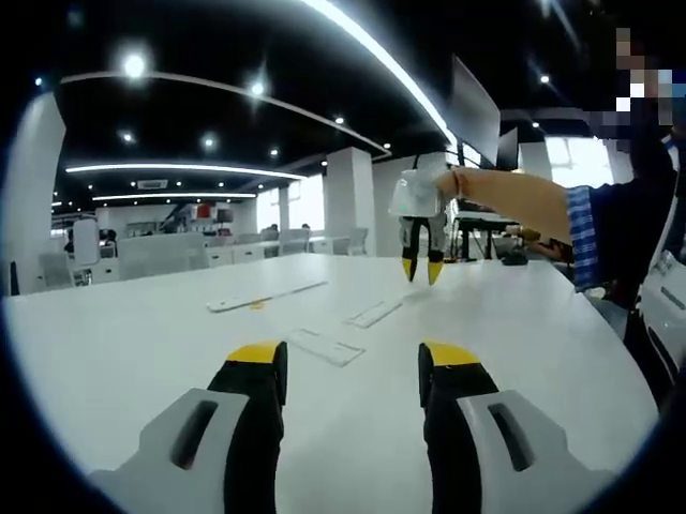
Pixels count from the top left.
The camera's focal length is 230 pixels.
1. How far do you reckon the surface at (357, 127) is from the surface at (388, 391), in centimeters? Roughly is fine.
431 centimeters
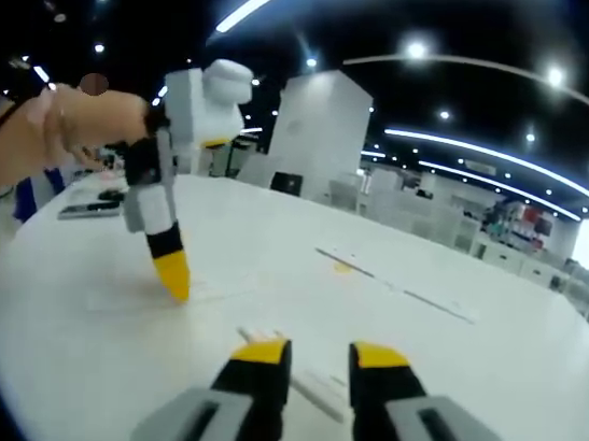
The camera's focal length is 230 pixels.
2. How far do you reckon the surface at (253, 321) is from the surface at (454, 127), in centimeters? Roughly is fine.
499 centimeters
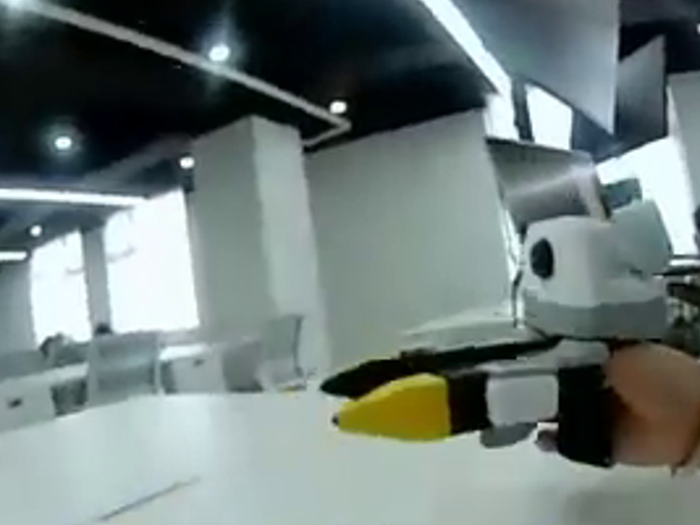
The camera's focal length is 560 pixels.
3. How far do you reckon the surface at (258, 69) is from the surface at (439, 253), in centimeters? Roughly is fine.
220 centimeters
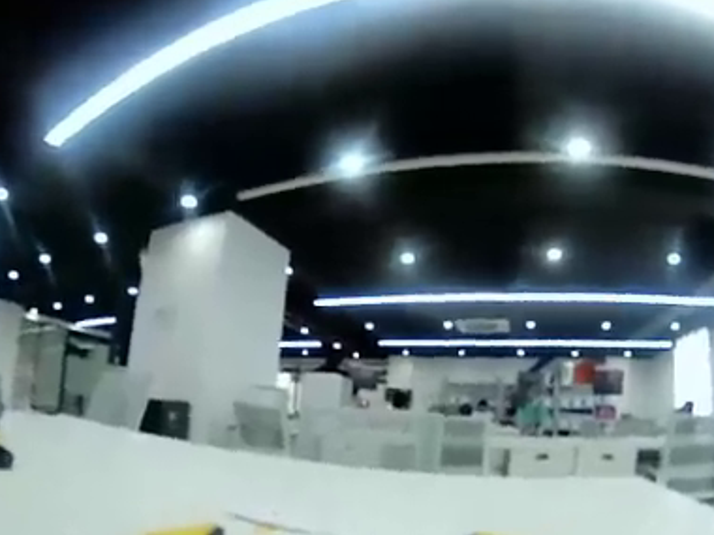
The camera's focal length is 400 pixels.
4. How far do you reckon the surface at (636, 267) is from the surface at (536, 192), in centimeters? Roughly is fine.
231 centimeters
